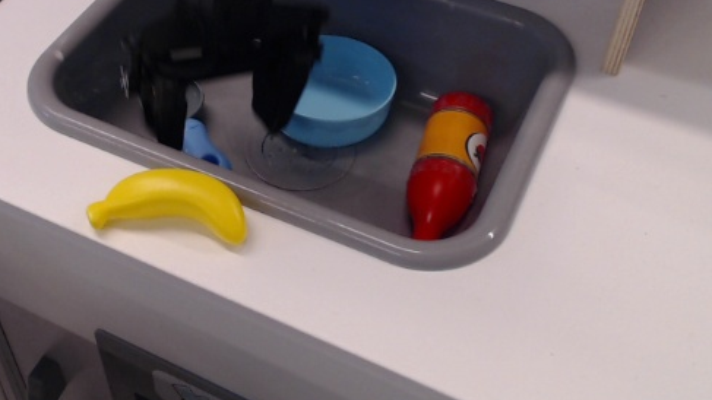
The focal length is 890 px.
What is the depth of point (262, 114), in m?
0.47
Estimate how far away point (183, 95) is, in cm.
41.3
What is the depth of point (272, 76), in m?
0.45
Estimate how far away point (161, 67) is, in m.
0.41
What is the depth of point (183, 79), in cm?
41.1
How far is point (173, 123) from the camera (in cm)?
42.3
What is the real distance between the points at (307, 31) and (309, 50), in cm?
1.1
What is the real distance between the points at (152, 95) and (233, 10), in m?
0.06
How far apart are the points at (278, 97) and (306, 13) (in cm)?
4.5
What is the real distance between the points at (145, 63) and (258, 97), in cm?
7.8
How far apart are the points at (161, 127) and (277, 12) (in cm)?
7.9
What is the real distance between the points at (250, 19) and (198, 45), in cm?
2.7
